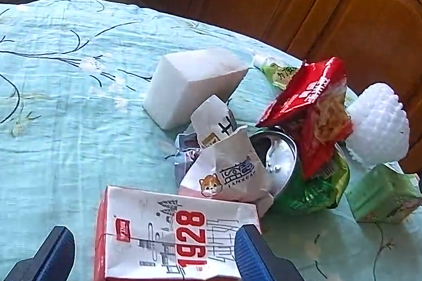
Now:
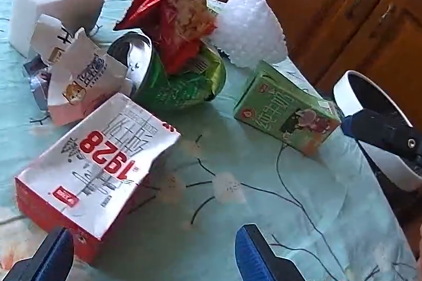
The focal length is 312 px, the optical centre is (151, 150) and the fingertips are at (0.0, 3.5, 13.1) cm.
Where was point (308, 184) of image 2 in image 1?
out of view
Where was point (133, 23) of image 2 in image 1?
[276, 122]
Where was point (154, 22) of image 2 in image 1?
[292, 119]
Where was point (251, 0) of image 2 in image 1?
[390, 105]
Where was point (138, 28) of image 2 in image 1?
[280, 126]
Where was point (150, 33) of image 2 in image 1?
[292, 135]
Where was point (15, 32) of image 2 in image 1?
[157, 100]
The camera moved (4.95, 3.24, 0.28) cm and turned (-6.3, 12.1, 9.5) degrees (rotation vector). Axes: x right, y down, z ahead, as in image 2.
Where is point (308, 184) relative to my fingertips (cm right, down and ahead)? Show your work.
Same point in image 1: out of view, so can't triangulate
Depth by eye ≈ 23.4 cm
Right of the camera ≈ 13.1 cm
Down from the camera ≈ 2.8 cm
From the fingertips = (right, down, depth) - fingertips = (13.1, 2.8, 23.4) - (0.0, 3.5, 13.1) = (13.1, -0.7, 10.3) cm
Between the fingers? no
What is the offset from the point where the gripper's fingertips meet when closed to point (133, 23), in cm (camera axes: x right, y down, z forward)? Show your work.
Same point in image 1: (276, 122)
Lens distortion: too large to triangulate
Depth by eye ≈ 18.8 cm
Right of the camera ≈ -1.1 cm
Down from the camera ≈ -8.1 cm
From the fingertips = (right, down, depth) - fingertips = (-1.1, -8.1, 18.8) - (0.0, 3.5, 13.1) = (-1.1, -11.6, 5.7) cm
Between the fingers? no
